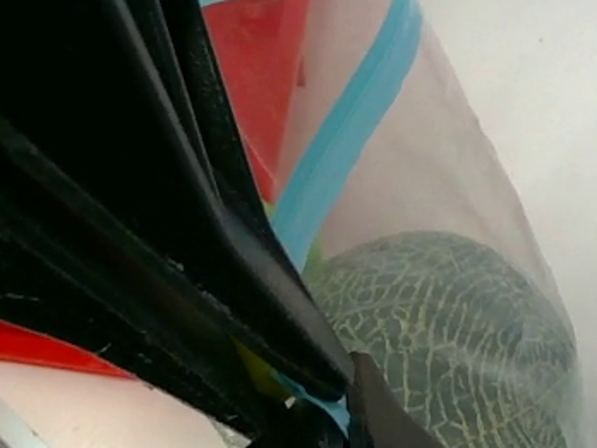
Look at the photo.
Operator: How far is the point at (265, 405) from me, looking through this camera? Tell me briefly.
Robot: Close to 10.4 centimeters.
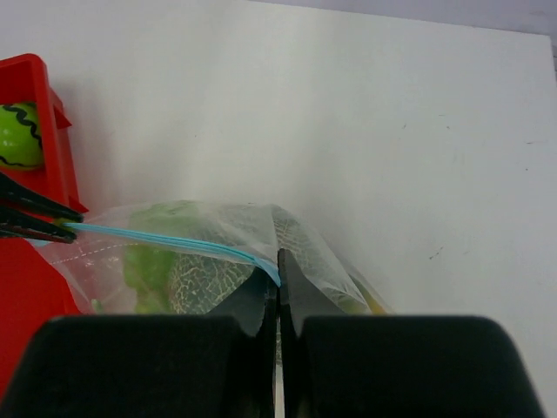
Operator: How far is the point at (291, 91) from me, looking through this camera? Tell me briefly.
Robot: Close to 50.9 centimeters.
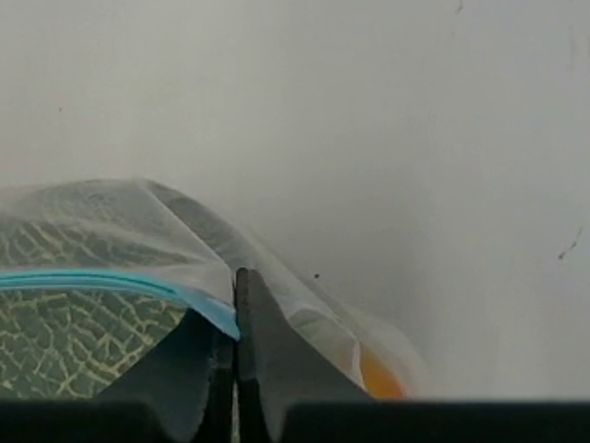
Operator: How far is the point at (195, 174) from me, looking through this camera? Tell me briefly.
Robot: Close to 45.3 centimeters.
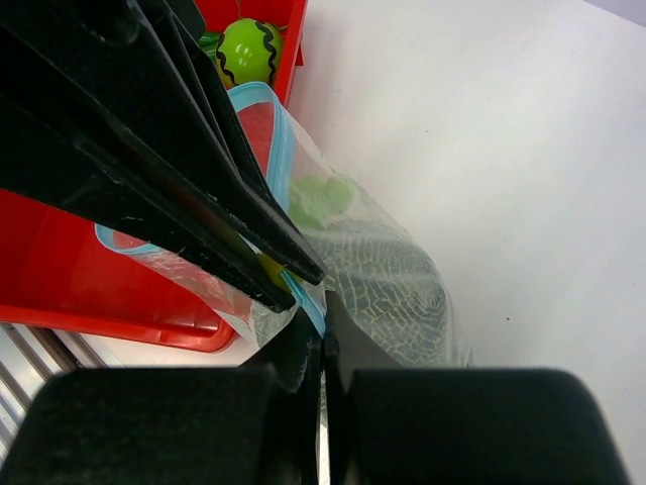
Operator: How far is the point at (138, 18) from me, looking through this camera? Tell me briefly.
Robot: Close to 6.4 centimeters.
